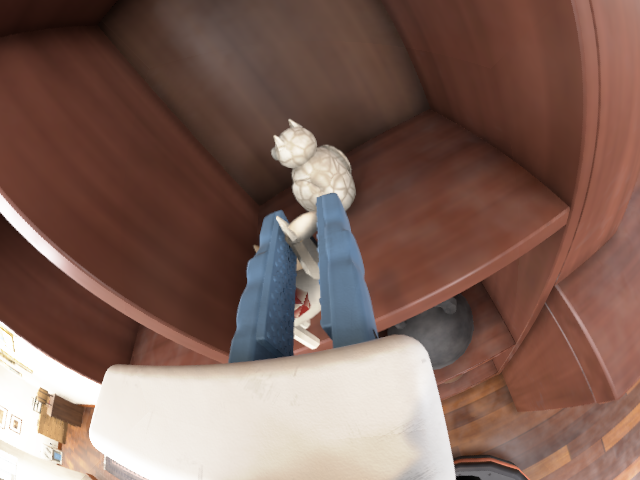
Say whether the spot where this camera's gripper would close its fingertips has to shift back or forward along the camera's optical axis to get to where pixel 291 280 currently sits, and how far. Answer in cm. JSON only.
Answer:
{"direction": "back", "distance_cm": 2.2}

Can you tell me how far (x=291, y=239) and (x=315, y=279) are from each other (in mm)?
31

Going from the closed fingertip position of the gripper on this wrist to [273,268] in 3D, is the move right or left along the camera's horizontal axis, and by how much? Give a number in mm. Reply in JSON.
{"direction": "left", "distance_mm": 20}

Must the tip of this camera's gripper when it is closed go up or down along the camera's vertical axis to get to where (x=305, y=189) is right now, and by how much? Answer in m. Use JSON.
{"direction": "up", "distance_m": 0.034}

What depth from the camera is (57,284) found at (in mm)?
267

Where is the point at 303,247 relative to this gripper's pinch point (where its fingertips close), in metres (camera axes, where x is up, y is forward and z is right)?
(-0.018, -0.013, -0.009)

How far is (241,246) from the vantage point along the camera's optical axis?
299 millimetres

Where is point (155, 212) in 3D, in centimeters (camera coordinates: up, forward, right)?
(2.4, 19.1, -14.6)

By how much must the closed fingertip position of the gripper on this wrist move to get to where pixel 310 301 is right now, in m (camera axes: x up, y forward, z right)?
(-0.048, 0.000, -0.006)

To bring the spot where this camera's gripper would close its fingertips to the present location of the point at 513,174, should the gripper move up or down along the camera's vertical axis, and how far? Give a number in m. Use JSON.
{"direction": "up", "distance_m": 0.046}

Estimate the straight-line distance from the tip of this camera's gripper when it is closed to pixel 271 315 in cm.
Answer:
6.8

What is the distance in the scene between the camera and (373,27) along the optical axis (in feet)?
0.79

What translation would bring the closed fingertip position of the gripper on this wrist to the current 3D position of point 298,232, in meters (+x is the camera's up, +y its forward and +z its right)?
(-0.011, -0.017, -0.011)

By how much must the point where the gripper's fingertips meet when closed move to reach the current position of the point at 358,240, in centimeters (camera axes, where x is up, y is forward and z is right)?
(-1.5, 10.3, 3.6)

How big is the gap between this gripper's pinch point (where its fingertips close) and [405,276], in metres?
0.09

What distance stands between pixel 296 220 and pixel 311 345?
8.7cm

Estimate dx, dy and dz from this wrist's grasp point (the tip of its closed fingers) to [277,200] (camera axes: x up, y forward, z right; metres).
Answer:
(0.046, 0.243, -0.066)

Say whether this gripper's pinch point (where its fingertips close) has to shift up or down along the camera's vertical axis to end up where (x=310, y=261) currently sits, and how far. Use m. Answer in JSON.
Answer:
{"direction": "down", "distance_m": 0.025}

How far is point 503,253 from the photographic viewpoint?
0.15 meters
